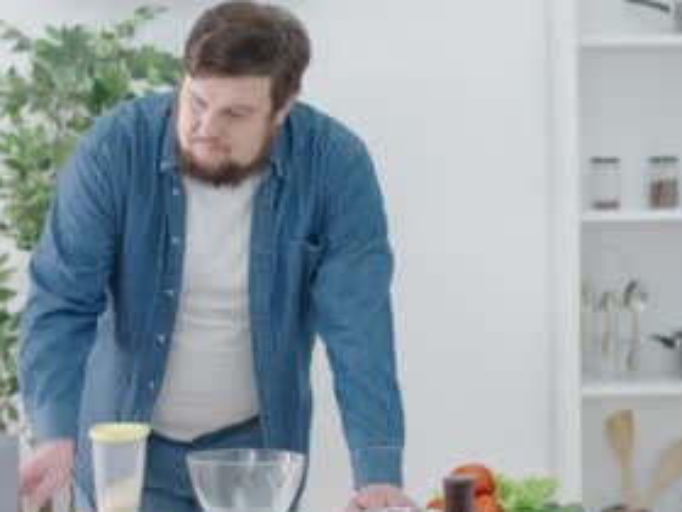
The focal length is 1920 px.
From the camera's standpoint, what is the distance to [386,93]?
4.53 meters

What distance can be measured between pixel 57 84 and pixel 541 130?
1.19 meters

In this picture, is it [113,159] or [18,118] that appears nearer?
[113,159]

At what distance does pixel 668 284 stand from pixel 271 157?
1.84 m

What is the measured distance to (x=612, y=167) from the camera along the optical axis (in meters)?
4.47

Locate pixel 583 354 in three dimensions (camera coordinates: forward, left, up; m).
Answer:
(4.49, -0.56, -0.23)

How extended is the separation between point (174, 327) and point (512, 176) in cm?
165

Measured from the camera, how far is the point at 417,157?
455 cm

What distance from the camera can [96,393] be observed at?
3.21 m

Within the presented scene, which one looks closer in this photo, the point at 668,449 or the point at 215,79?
the point at 215,79

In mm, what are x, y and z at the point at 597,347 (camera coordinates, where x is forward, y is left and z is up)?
(4520, -596, -212)

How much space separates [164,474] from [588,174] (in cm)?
177

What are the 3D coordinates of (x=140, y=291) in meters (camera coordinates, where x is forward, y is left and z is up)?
(3.06, 0.32, -0.06)

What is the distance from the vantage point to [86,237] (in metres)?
3.05

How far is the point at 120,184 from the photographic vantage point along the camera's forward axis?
3.05 metres

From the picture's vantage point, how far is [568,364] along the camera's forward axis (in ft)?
14.5

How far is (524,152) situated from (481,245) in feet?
0.79

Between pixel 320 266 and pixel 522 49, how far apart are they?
1.60 meters

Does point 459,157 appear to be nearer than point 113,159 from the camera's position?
No

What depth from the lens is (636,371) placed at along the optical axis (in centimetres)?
454

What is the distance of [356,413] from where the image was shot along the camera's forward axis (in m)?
3.02
